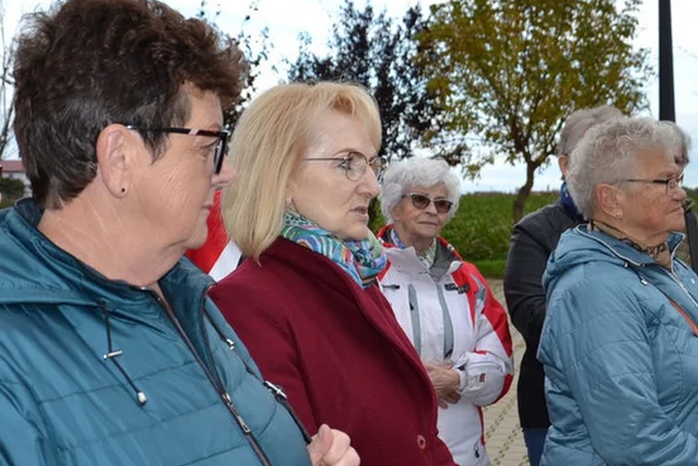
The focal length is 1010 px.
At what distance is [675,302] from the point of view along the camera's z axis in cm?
324

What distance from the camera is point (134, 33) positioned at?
1.76 meters

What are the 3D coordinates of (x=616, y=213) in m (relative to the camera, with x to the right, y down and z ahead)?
(0.89, -0.06, 3.38)

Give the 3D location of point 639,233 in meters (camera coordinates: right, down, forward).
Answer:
(0.96, 0.00, 3.35)

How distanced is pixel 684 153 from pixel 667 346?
4.94 ft

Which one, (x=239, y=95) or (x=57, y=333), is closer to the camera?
(x=57, y=333)

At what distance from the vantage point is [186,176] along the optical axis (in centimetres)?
184

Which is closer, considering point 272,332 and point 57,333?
point 57,333

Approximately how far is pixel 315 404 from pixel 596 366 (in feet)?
3.73

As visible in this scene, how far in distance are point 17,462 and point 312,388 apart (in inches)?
37.7

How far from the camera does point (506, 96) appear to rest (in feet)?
74.1

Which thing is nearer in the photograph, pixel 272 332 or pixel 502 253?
pixel 272 332

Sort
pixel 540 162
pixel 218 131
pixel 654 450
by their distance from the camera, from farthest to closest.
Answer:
pixel 540 162 > pixel 654 450 > pixel 218 131

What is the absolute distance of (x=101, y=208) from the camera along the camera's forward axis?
1761mm

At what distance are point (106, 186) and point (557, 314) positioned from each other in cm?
189

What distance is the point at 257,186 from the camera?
2600mm

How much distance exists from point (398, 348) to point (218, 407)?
841 mm

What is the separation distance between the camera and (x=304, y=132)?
267cm

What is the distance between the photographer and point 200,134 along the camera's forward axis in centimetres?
186

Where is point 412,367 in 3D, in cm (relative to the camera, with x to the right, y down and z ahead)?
(16, 33, 248)

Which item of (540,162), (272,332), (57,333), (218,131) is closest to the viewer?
(57,333)

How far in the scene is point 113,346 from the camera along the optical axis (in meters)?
1.62

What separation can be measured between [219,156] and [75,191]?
298mm
